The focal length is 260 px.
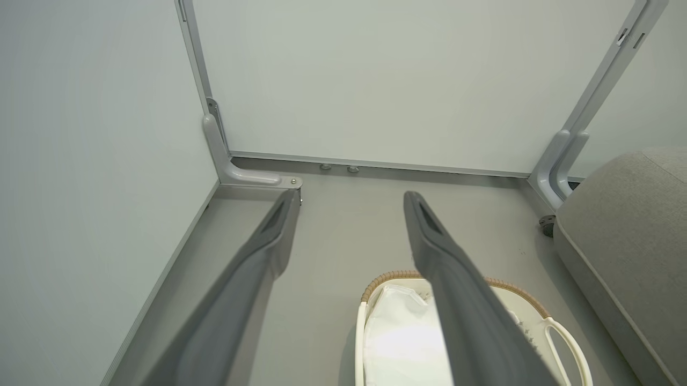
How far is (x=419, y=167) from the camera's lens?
79.0 centimetres

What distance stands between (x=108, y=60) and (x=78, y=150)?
0.12 meters

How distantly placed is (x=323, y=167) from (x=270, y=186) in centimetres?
22.6

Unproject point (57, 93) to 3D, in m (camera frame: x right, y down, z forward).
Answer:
(-0.296, -0.094, 0.252)

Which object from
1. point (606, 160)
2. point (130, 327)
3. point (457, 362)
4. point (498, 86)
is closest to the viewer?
point (457, 362)

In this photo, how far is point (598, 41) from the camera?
0.56 m

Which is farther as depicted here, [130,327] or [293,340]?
[293,340]

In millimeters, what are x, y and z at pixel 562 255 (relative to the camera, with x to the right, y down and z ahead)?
(508, 167, 593)

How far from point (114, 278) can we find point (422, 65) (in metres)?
0.69

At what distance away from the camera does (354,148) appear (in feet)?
2.45

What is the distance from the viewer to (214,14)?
1.758 ft

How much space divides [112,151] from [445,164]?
2.479ft

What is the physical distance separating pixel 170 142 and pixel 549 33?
80.7cm

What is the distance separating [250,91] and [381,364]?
63.2cm

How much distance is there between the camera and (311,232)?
657 millimetres

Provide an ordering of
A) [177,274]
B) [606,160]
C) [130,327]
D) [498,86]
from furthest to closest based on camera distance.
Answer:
[606,160] → [498,86] → [177,274] → [130,327]

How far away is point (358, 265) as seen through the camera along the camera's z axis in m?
0.60

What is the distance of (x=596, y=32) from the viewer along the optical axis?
1.817 feet

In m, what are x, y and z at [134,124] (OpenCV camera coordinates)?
(-0.300, -0.086, 0.364)

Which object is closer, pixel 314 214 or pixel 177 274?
pixel 177 274

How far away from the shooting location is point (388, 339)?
0.42 m

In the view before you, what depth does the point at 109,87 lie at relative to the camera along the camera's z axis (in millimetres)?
316

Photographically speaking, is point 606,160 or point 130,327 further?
point 606,160
